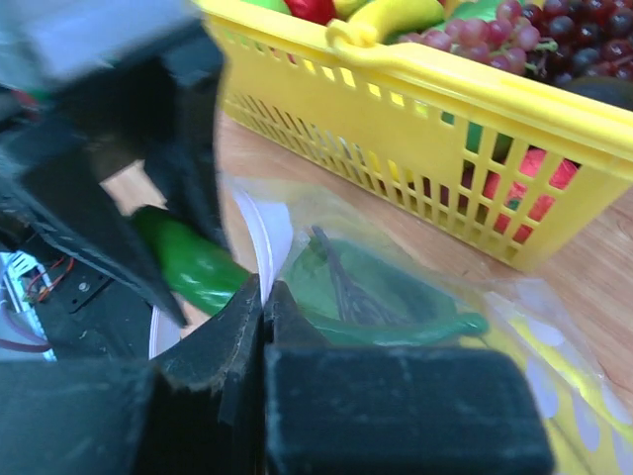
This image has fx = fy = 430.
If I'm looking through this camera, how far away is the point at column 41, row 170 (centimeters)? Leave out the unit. 10.9
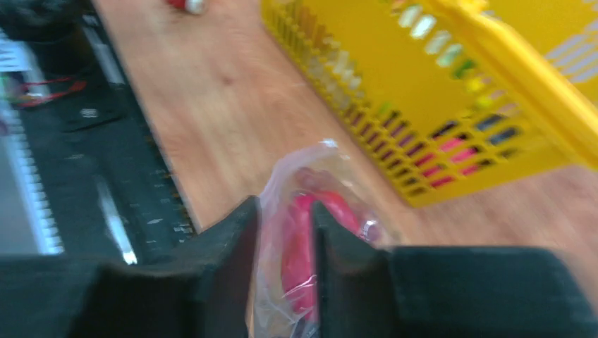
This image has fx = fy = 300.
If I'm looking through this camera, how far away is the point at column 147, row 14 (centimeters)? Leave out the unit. 44.5
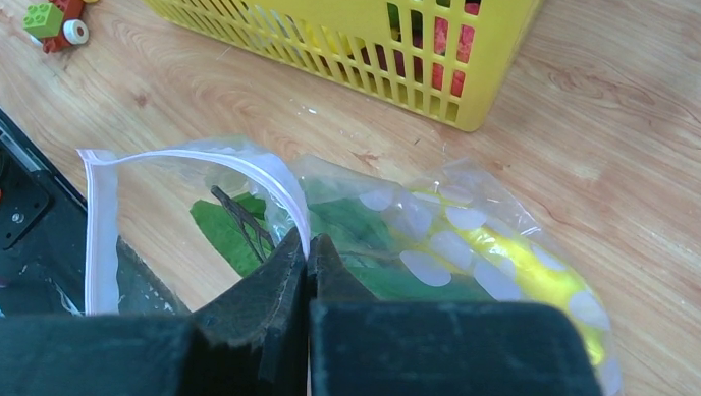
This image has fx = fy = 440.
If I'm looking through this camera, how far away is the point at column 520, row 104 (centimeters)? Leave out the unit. 38.6
